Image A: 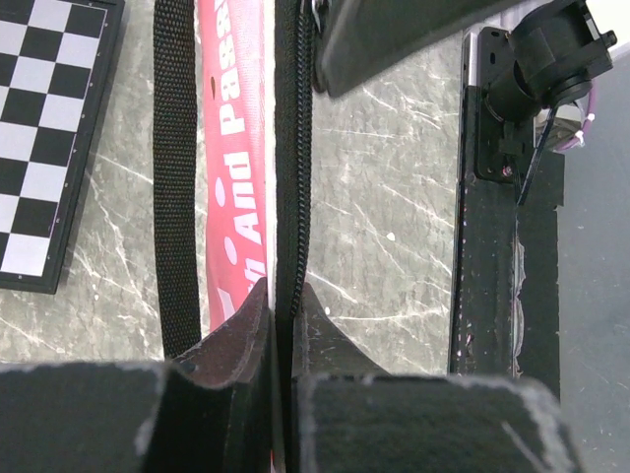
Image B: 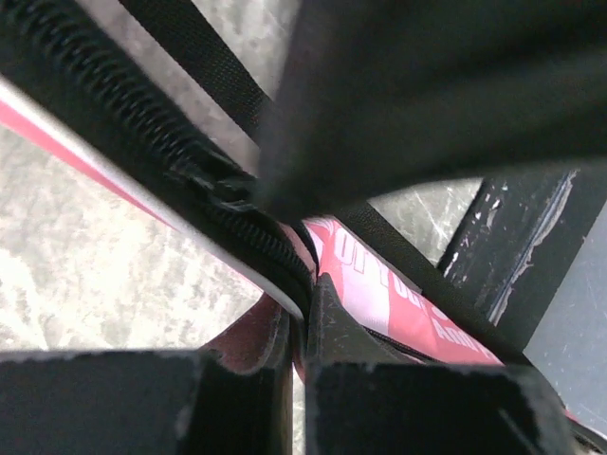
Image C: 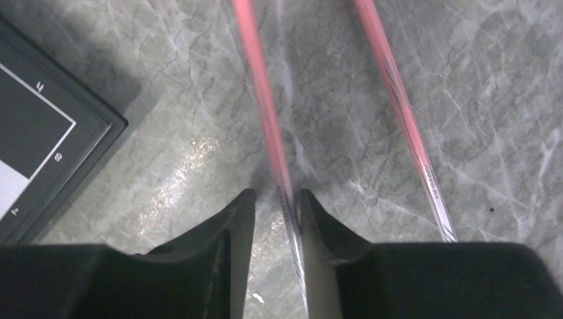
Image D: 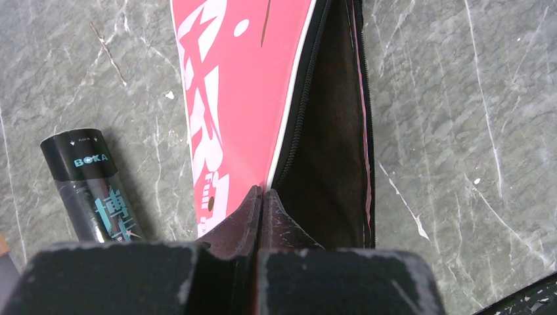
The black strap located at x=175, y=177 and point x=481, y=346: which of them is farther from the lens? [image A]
point x=481, y=346
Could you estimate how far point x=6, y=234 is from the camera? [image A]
15.1 inches
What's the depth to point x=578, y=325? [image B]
14.7 inches
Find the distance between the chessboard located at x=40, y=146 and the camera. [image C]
4.8 inches
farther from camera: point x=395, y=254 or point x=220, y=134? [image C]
point x=220, y=134
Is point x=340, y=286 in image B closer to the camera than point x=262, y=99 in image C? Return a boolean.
false
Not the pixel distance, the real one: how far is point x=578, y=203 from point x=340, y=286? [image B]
11.1 inches
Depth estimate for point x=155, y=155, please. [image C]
5.7 inches
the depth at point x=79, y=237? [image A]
16.3 inches
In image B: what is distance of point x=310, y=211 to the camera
2.7 inches
